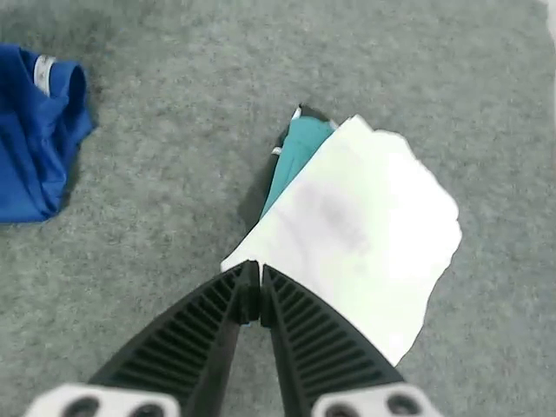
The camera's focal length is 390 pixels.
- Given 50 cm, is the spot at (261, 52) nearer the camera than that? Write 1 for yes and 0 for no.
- 1
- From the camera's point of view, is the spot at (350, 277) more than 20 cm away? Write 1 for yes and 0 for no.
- 1
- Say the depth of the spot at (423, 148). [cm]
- around 41.1 cm
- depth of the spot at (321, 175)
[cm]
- around 30.6 cm
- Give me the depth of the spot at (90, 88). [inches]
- around 12.3 in
